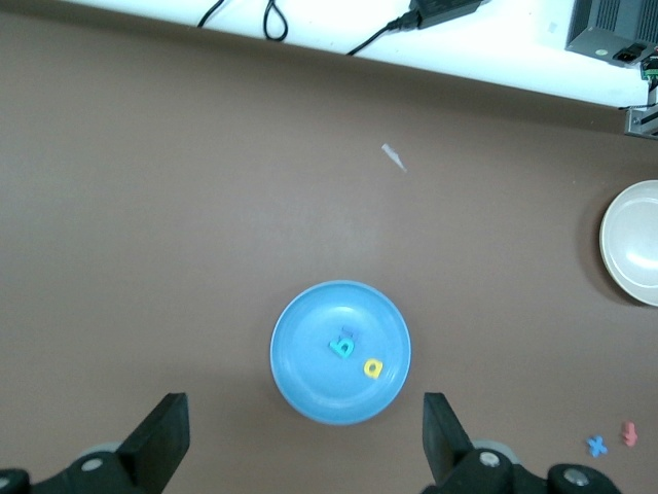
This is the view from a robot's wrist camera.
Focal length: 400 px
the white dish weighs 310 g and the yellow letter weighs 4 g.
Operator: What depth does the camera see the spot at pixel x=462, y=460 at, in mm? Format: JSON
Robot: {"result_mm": 108}
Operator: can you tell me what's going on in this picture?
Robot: two black robot gripper arms reach in from the bottom of a brownish surface with a blue plate holding a few small colorful letters, a white dish, two little colorful pieces on the right, and some cables and electronics along the top.
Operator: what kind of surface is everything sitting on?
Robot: it's a plain, smooth brownish-grey surface.
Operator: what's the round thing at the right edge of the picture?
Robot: a white dish
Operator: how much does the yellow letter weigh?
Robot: the yellow letter weighs 4 g.
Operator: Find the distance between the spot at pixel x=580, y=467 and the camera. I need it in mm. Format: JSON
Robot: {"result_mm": 98}
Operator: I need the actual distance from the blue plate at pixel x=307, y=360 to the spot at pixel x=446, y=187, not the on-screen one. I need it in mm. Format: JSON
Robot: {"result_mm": 336}
